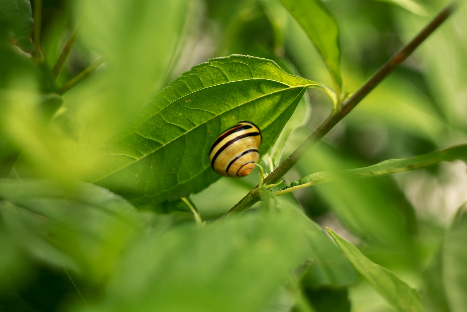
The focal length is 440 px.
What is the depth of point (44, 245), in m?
0.119
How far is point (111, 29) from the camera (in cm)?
9.4
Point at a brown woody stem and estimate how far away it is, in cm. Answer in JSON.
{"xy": [65, 52], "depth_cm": 16.7}
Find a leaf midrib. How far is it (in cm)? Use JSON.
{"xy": [201, 123], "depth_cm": 14.5}
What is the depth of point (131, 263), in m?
0.095
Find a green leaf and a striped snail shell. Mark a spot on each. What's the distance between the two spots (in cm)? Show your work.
Green leaf: at (195, 126), depth: about 14.5 cm
Striped snail shell: at (236, 150), depth: about 16.7 cm
Gap in the image plane: about 1.6 cm
Depth gap = 16.7 - 14.5 = 2.2 cm
Total distance = sqrt(gap in the image plane^2 + depth gap^2) = sqrt(1.6^2 + 2.2^2) = 2.7 cm
